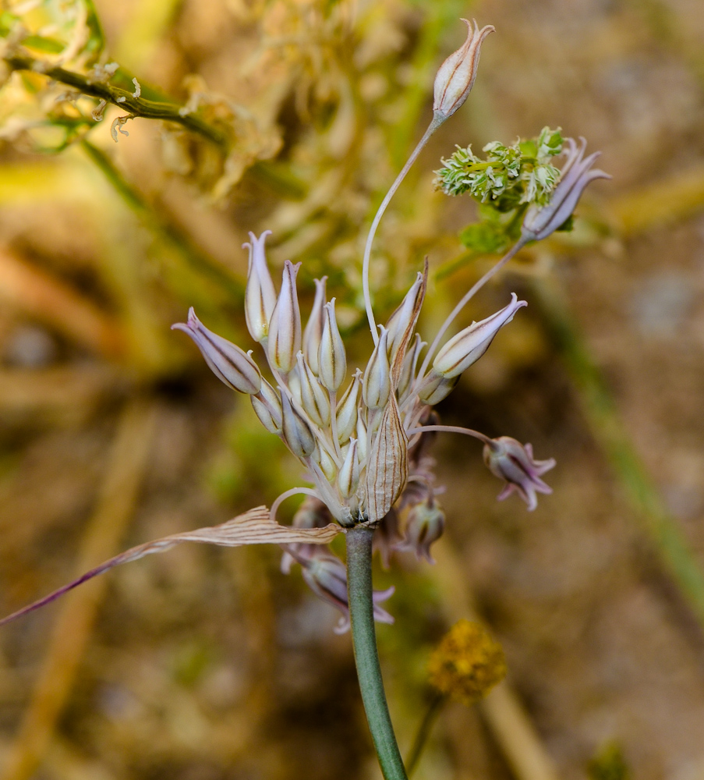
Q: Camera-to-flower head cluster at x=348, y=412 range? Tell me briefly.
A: 3.6 inches, roughly.
